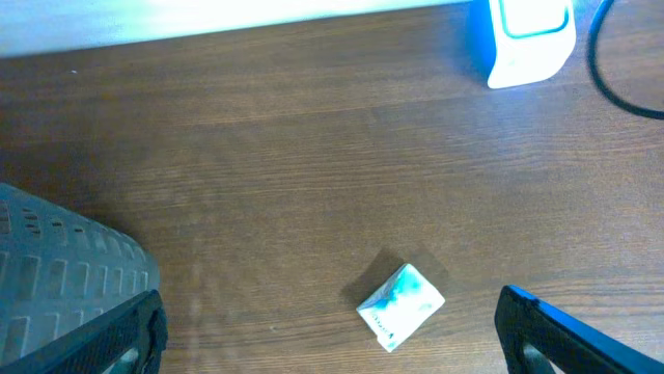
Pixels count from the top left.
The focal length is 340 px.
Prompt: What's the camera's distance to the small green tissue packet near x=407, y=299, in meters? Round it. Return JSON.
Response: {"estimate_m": 0.33}

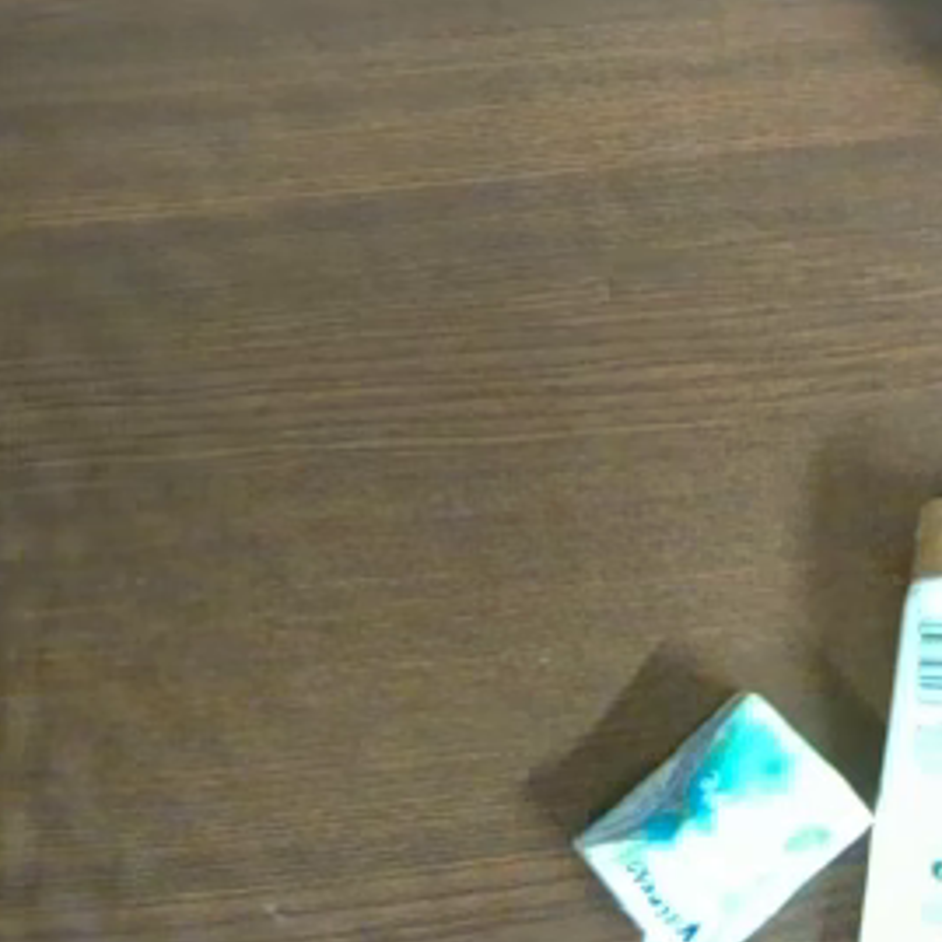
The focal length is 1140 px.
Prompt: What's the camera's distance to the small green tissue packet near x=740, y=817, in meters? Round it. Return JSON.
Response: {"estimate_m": 0.34}

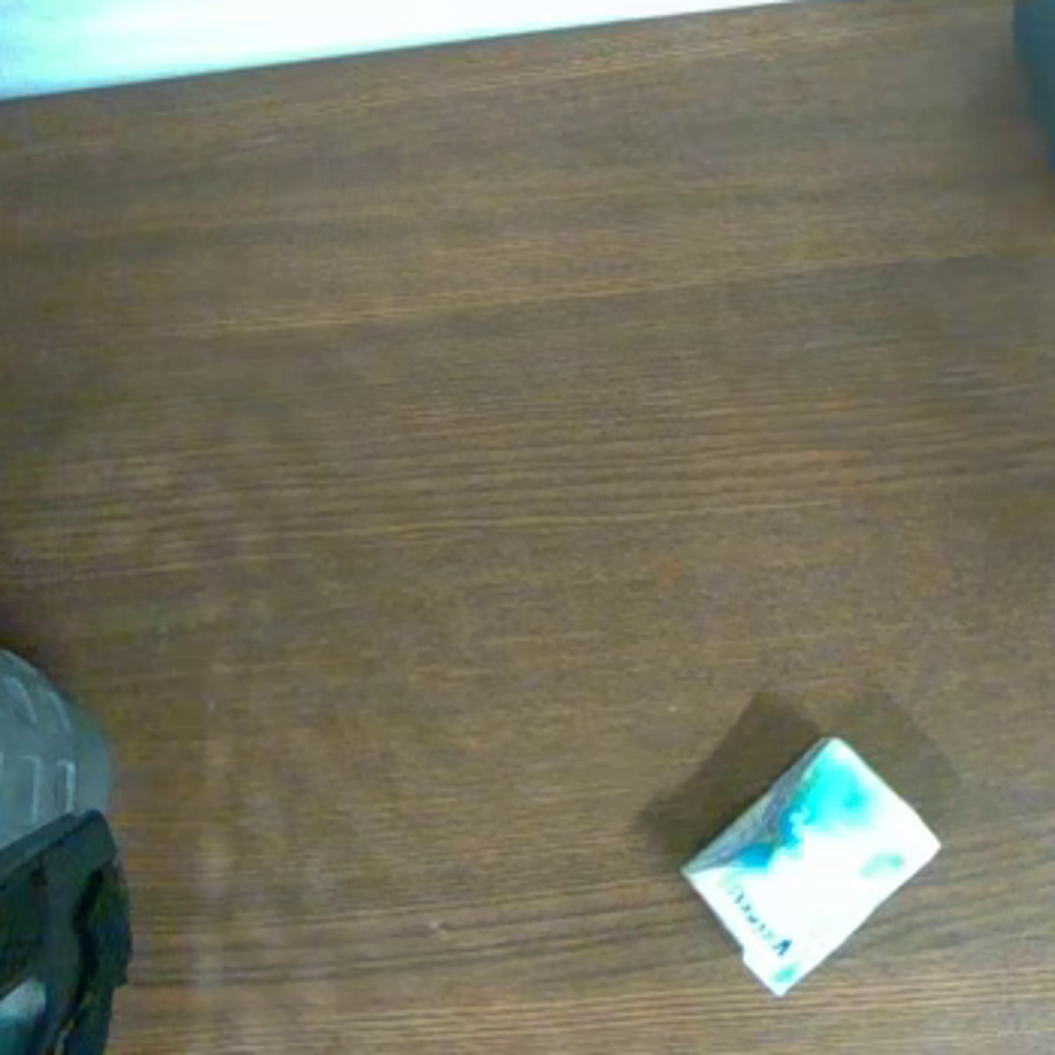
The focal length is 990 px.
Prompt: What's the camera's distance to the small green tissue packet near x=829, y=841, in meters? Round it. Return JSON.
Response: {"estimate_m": 0.33}

